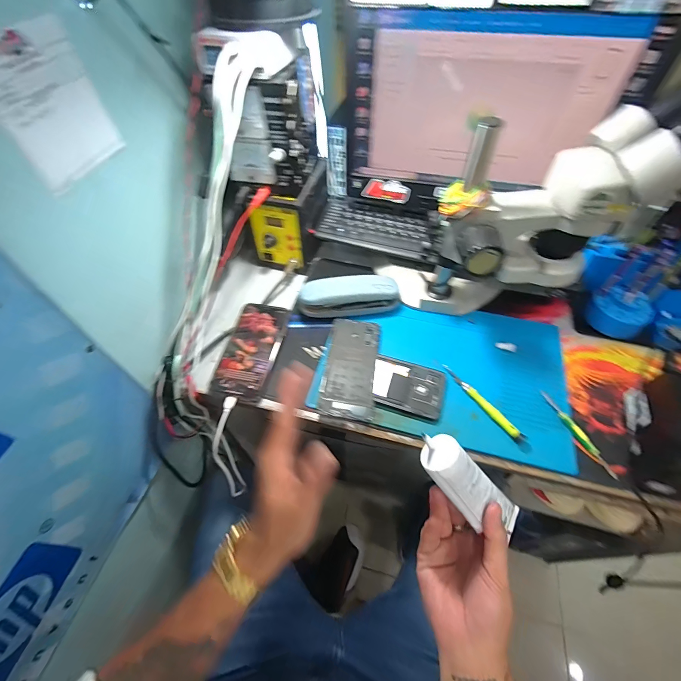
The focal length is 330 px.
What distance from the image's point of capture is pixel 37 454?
1.124 ft

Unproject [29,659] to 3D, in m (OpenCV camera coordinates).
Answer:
(-0.345, 0.354, 0.371)

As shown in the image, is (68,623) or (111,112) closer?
(111,112)

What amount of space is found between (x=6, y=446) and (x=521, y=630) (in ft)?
3.795

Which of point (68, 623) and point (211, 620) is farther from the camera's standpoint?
point (68, 623)

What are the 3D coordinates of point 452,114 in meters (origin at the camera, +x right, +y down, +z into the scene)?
(0.154, -0.310, 0.459)

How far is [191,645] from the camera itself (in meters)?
0.307

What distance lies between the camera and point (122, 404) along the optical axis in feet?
1.419

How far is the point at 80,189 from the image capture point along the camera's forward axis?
33.4 centimetres

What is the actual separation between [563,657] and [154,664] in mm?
995

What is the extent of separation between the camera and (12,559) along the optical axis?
0.334 m

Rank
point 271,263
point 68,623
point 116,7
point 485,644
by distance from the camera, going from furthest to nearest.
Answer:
1. point 271,263
2. point 68,623
3. point 116,7
4. point 485,644

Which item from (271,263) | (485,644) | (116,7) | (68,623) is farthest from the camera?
(271,263)

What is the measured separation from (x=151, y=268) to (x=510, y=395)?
0.512 m

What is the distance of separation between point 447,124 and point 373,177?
128 millimetres

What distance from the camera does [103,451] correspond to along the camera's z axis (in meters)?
0.421

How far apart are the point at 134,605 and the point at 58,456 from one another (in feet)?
1.143

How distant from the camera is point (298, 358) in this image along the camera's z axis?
1.634 feet

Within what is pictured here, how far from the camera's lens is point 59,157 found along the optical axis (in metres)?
0.310

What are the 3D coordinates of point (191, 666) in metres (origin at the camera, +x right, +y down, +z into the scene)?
(-0.137, 0.299, 0.307)

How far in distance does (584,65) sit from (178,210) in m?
0.525

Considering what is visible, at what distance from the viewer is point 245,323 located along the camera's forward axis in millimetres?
522
